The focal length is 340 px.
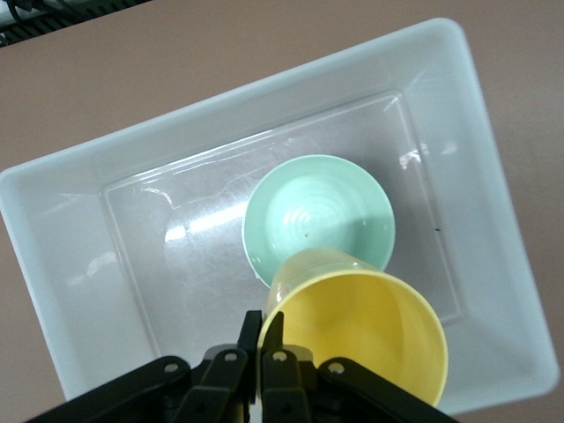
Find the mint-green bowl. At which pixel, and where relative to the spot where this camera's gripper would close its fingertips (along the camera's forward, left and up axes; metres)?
(313, 214), offset (0.150, -0.036, 0.063)

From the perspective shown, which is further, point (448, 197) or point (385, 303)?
point (448, 197)

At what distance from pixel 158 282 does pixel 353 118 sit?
0.790 feet

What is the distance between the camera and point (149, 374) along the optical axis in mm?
106

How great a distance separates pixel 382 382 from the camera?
10.3 centimetres

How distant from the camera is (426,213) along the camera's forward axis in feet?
1.011

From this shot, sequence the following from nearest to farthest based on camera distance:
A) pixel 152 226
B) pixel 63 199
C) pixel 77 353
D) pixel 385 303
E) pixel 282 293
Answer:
pixel 282 293 → pixel 385 303 → pixel 77 353 → pixel 63 199 → pixel 152 226

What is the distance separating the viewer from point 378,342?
0.609 feet

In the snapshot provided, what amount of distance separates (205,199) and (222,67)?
0.123 metres

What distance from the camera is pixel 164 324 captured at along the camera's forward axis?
0.333 meters

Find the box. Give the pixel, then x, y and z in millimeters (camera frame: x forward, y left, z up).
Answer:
(62, 274), at (261, 171, -46)

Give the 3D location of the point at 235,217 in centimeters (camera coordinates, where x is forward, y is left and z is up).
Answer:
(32.1, 4.6, -0.2)

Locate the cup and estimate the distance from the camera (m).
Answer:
(357, 338), 0.198 m

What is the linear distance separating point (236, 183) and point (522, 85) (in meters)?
0.267

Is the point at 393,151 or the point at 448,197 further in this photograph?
the point at 393,151

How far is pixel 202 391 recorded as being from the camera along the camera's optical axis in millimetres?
92

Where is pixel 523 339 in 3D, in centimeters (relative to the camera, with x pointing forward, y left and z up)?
(23.2, -16.3, -8.5)

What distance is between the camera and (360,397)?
9.6cm

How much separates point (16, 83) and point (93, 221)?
161 mm

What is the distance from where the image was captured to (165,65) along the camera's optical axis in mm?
318
